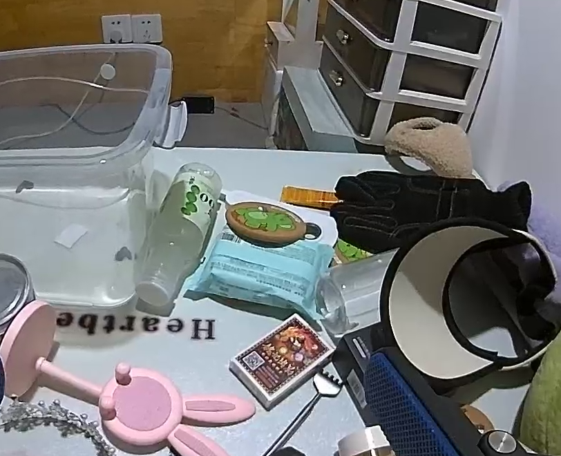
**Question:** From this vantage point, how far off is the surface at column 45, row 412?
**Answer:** 329 millimeters

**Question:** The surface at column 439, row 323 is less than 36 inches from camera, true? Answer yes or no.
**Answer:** yes

